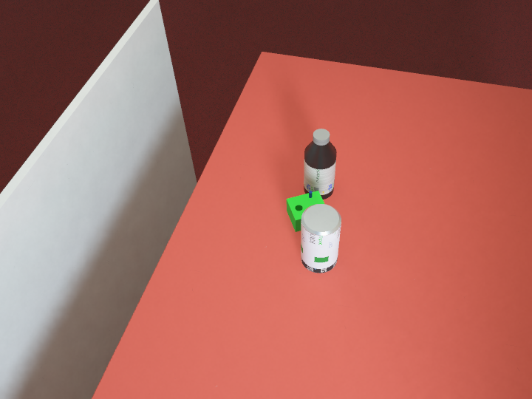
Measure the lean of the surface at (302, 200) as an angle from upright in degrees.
About 90°
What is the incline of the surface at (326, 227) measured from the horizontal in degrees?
About 1°
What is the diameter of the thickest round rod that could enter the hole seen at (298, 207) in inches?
About 0.6 in
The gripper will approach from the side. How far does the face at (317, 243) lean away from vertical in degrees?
About 0°
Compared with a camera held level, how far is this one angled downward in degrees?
About 50°
